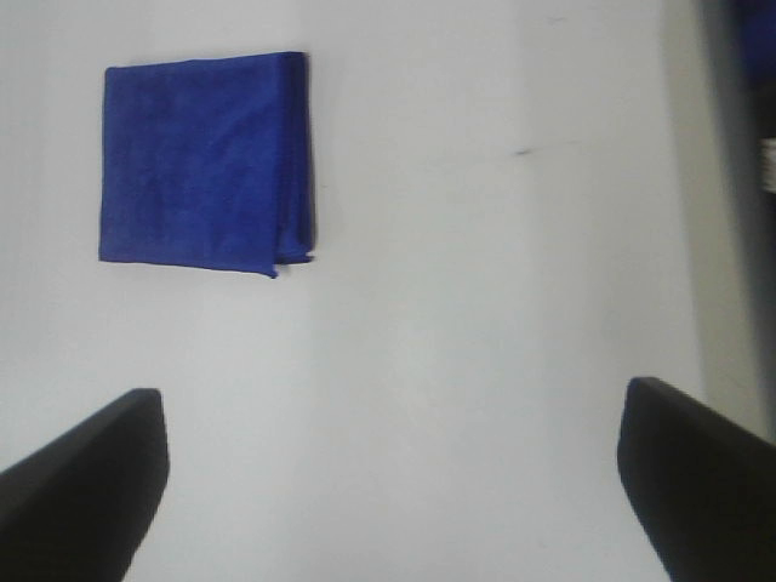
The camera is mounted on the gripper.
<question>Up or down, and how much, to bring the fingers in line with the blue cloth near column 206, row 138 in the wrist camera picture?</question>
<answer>Looks like 0.2 cm up.</answer>
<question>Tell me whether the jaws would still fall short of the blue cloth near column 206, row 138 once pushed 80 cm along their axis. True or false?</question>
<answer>false</answer>
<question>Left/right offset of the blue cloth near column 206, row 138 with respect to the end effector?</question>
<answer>Should be 12.7 cm to the left.</answer>
